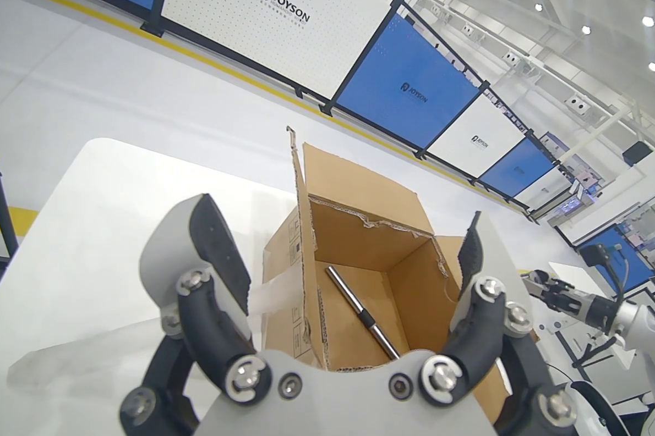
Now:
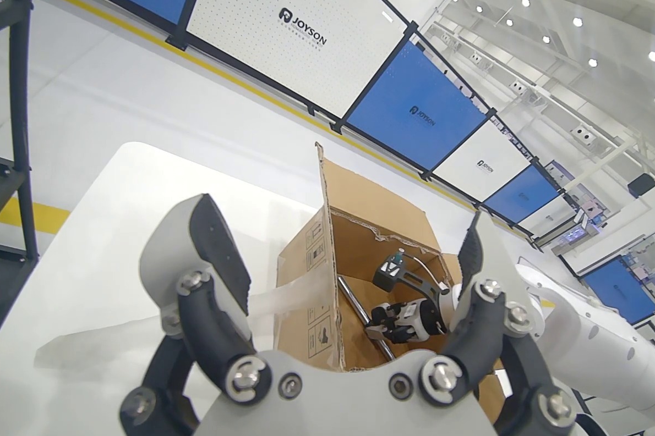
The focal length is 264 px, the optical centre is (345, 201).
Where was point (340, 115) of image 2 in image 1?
[329, 96]
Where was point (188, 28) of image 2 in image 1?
[163, 13]
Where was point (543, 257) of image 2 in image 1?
[539, 229]
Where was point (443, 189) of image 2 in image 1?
[438, 167]
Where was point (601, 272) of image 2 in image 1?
[597, 241]
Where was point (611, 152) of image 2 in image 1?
[605, 121]
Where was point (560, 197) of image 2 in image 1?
[555, 168]
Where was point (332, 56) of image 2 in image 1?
[316, 34]
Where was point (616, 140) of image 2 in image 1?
[611, 109]
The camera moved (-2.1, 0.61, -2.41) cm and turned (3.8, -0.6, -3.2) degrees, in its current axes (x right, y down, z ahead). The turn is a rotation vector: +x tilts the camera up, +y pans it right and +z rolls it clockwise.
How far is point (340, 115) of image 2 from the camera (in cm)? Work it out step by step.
Match in image 1: (329, 96)
Lens distortion: small
Corrected for the turn = (329, 96) rotated by (-3.8, 0.6, 3.2) degrees = (337, 115)
Shift in x = 337 - 340 = -3 px, too small to triangulate
Depth by eye: about 254.7 cm
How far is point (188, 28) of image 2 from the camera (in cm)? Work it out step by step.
Match in image 1: (163, 13)
Lens distortion: too large to triangulate
Depth by eye: about 185.1 cm
